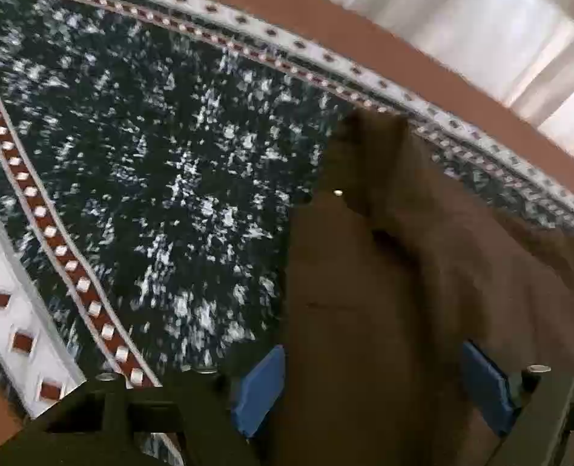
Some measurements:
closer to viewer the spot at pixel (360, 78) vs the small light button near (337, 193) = The small light button near (337, 193)
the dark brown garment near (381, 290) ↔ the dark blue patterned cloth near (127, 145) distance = 140 millimeters
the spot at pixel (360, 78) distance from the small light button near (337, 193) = 121 millimeters
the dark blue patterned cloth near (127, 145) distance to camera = 207 millimeters
